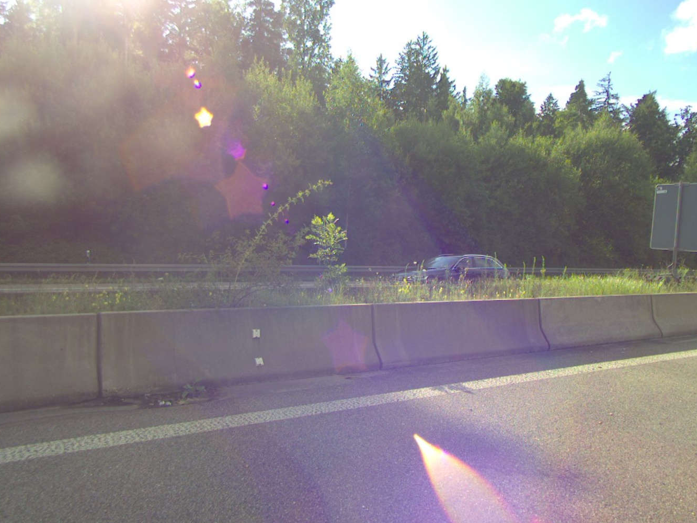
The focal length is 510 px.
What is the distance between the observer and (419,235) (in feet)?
115

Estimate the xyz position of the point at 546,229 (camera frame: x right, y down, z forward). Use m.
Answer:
(15.68, -2.44, 42.39)

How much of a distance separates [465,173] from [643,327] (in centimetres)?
2868

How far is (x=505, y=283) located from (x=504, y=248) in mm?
31567

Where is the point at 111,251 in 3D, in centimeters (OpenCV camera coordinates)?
(-1191, -46, 2494)

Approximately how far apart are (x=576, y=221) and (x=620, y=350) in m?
43.5

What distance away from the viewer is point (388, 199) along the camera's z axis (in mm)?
32663

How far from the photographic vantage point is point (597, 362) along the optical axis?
7.65 meters

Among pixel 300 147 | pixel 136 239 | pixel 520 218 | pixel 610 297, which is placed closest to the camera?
pixel 610 297

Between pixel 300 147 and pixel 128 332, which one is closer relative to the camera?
pixel 128 332

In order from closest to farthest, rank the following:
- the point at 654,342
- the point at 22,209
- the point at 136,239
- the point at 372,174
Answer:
the point at 654,342
the point at 22,209
the point at 136,239
the point at 372,174

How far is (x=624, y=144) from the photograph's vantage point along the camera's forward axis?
48.5 m

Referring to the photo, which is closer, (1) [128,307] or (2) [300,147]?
(1) [128,307]

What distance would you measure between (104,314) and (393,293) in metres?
4.19

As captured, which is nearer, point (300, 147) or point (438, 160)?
point (300, 147)

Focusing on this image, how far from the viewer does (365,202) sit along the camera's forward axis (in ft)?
106

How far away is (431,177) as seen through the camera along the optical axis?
35.1 metres

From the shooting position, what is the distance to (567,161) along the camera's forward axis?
42.6m

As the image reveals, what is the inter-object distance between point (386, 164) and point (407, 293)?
82.8ft

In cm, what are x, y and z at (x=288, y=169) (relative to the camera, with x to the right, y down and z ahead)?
(-342, -496, 2857)

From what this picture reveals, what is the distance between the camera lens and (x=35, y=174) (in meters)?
21.4

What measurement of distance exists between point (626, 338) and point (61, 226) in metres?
24.6

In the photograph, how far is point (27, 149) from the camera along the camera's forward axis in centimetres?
2280
